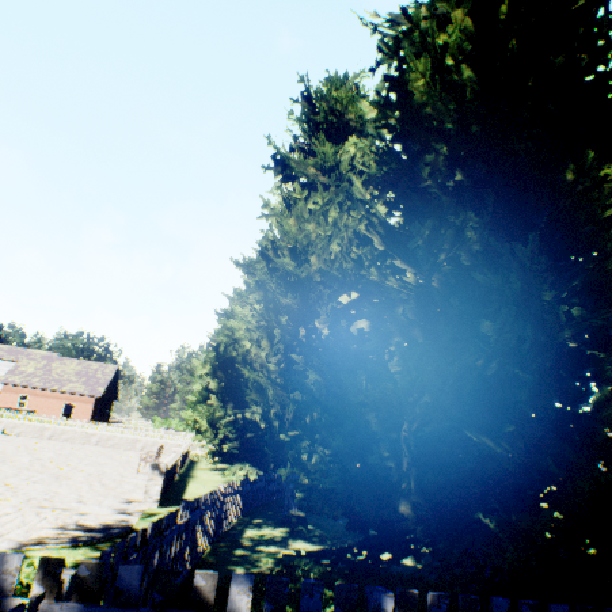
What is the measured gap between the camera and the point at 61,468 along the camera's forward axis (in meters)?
14.4

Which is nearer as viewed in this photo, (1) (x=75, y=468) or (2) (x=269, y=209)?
(2) (x=269, y=209)

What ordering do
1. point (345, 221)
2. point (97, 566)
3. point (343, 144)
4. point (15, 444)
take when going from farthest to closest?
point (15, 444) > point (343, 144) > point (345, 221) > point (97, 566)

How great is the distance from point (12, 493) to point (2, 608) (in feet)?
32.1

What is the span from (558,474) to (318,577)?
17.3 feet

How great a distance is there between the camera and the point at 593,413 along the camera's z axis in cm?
379

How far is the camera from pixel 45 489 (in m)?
10.8

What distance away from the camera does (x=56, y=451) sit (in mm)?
19228

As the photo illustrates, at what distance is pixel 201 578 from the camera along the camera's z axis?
2401mm

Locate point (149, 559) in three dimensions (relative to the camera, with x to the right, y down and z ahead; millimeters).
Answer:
(-1608, 2614, 4397)

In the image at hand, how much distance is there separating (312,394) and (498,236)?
3543 mm

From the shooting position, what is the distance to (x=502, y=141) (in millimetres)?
4841

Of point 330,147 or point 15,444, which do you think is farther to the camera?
point 15,444

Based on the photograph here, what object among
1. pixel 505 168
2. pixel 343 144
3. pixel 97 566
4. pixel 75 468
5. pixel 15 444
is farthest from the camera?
pixel 15 444

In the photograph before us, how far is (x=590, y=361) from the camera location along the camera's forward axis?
16.5 ft

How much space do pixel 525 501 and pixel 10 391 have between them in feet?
190

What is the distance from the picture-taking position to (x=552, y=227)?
17.2ft

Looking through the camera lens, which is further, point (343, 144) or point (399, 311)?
point (343, 144)

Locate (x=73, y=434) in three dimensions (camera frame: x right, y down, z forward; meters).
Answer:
(-13.11, 7.28, 24.13)

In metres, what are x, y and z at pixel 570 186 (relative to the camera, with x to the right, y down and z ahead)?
(2.72, -1.23, 4.56)

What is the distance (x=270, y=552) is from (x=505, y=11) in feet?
30.7

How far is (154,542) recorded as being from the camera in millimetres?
4347

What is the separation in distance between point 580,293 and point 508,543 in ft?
9.14
